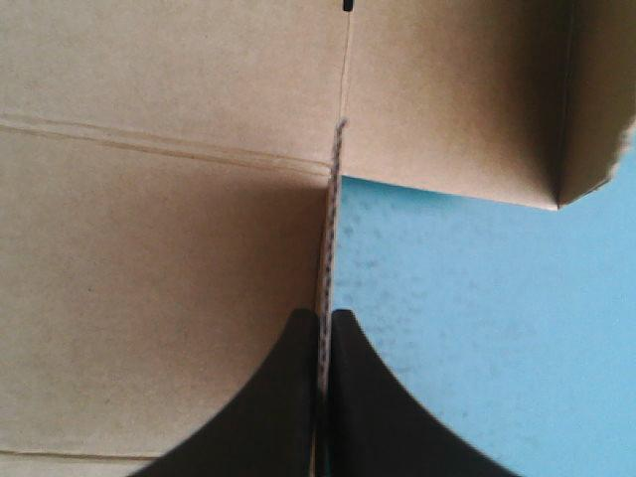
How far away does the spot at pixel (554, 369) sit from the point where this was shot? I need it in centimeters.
Its depth is about 24.7 centimeters.
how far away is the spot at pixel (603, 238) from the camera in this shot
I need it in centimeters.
Around 25.3 centimeters.
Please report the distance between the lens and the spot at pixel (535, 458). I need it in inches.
I'd say 10.0 inches.
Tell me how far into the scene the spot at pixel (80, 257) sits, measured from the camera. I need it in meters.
Its depth is about 0.183 meters.
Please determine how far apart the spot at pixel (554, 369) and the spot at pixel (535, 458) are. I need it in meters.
roughly 0.048 meters
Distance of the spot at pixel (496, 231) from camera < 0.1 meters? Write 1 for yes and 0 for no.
0
